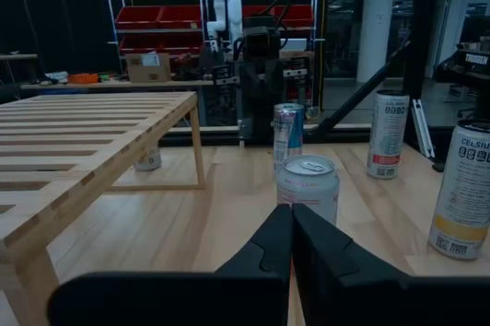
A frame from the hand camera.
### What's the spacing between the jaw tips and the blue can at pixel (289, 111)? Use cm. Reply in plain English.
The blue can at pixel (289, 111) sits 39.2 cm from the gripper's fingertips.

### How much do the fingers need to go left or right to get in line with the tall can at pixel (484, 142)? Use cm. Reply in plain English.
Measured left/right from the fingertips, the tall can at pixel (484, 142) sits 20.4 cm to the right.

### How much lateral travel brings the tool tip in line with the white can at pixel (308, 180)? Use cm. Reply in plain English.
The left-right offset of the white can at pixel (308, 180) with respect to the end effector is 2.7 cm to the right.

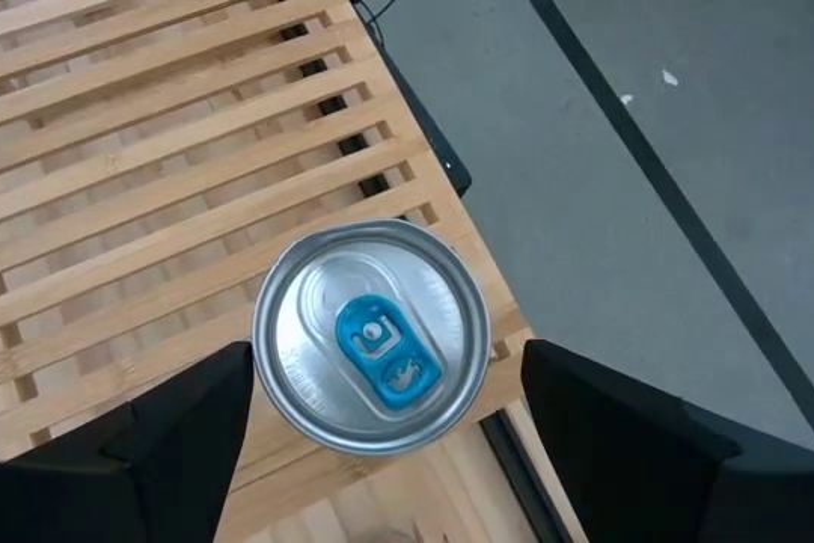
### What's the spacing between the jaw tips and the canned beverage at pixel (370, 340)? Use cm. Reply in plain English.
The canned beverage at pixel (370, 340) sits 0.8 cm from the gripper's fingertips.

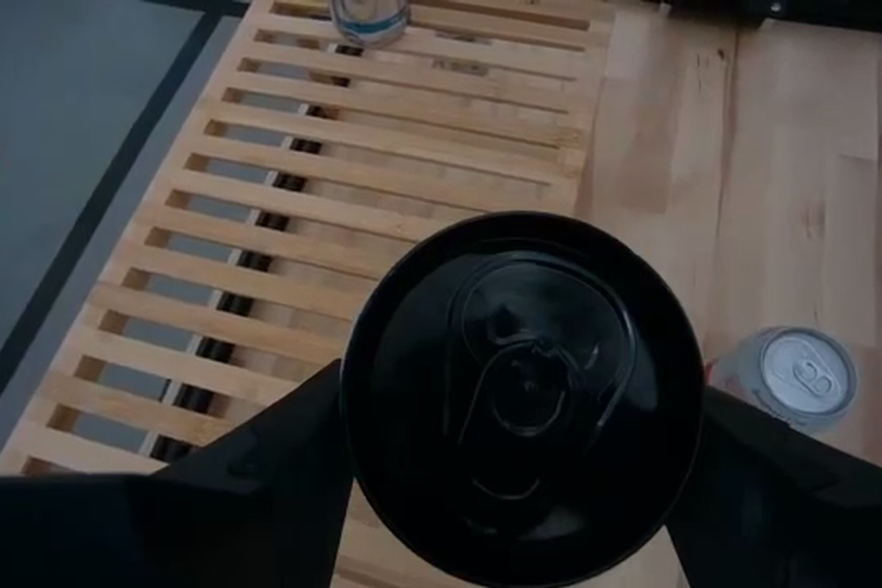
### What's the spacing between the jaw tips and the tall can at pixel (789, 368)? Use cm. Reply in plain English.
The tall can at pixel (789, 368) sits 26.6 cm from the gripper's fingertips.

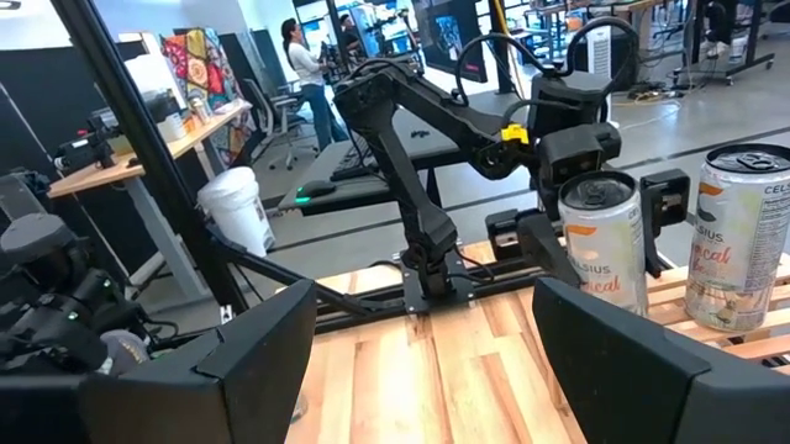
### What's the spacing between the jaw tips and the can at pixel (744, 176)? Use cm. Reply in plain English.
The can at pixel (744, 176) sits 31.0 cm from the gripper's fingertips.

